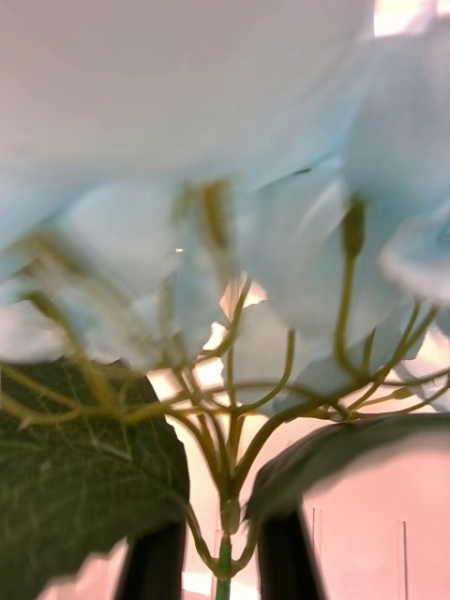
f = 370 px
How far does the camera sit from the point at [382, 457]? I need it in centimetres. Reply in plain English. Along the camera's viewing axis, the point at [382, 457] is 22.3 cm out.
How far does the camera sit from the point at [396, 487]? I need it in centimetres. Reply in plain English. Along the camera's viewing axis, the point at [396, 487] is 21.7 cm out.
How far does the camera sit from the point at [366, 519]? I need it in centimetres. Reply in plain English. Along the camera's viewing axis, the point at [366, 519] is 21.7 cm out.
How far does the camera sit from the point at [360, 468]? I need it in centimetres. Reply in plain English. Along the camera's viewing axis, the point at [360, 468] is 22.4 cm out.
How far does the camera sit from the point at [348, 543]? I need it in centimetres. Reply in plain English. Along the camera's viewing axis, the point at [348, 543] is 21.7 cm out.
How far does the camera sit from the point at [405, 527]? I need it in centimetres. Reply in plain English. Along the camera's viewing axis, the point at [405, 527] is 21.2 cm out.
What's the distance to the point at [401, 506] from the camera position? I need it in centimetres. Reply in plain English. Looking through the camera, the point at [401, 506] is about 21.4 cm away.
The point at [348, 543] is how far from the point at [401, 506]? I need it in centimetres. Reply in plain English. Measured point to point, the point at [401, 506] and the point at [348, 543] are 3.8 cm apart.
